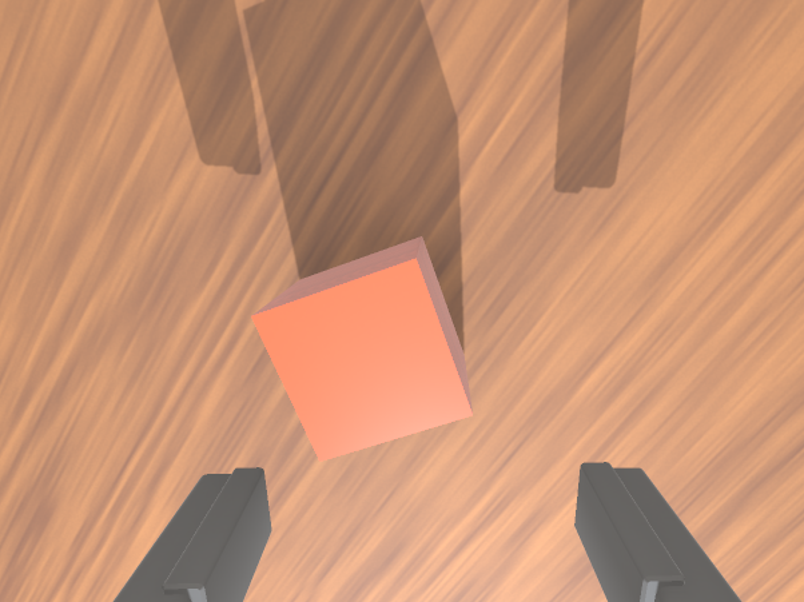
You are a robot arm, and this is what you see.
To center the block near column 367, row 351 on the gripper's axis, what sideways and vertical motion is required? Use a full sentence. In its own frame, the gripper should go toward the block near column 367, row 351 by 1.2 cm left and 3.1 cm up.
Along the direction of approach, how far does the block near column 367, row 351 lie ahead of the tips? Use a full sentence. Along the gripper's pointing direction, the block near column 367, row 351 lies ahead of the fingertips by 0.7 cm.
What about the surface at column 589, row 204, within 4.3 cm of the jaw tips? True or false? False.
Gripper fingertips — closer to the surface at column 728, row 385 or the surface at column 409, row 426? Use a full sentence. For the surface at column 728, row 385 versus the surface at column 409, row 426, the item nearer the tool tip is the surface at column 409, row 426.
